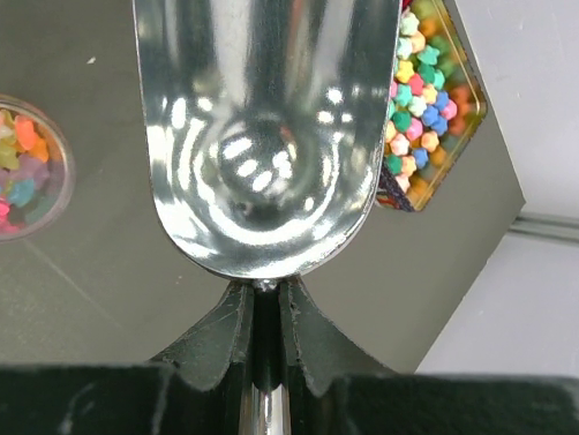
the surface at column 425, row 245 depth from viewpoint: 57.2 cm
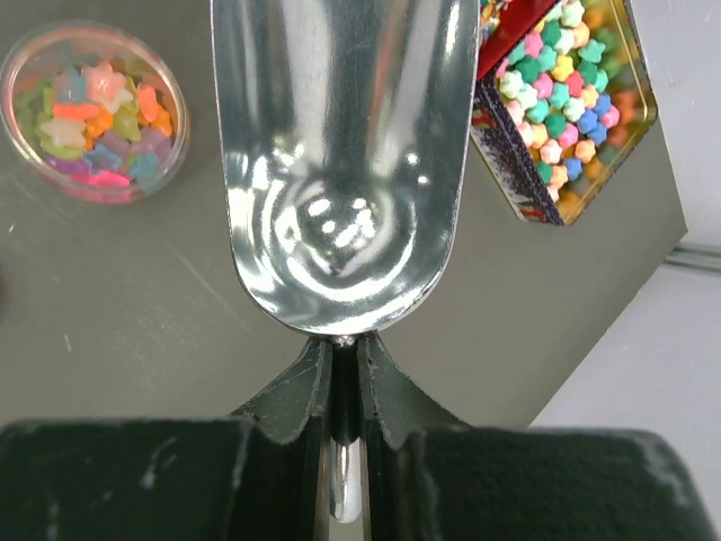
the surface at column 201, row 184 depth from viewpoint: 30.6 cm
